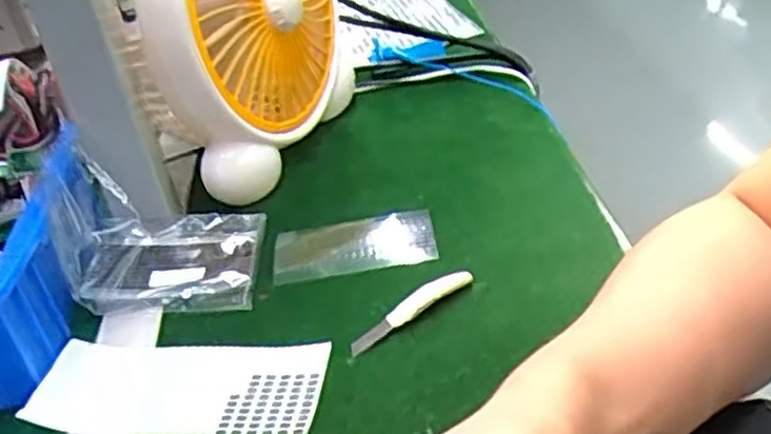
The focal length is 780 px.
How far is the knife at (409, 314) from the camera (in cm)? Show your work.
Opposite edges: (350, 346), (467, 271)
Real size across the line of sight ≈ 8.3 cm
Size in pixels = √((467 - 350)² + (346 - 271)²) = 139 px
Depth = focal length × real size / size in pixels = 780 × 8.3 / 139 = 46.6 cm
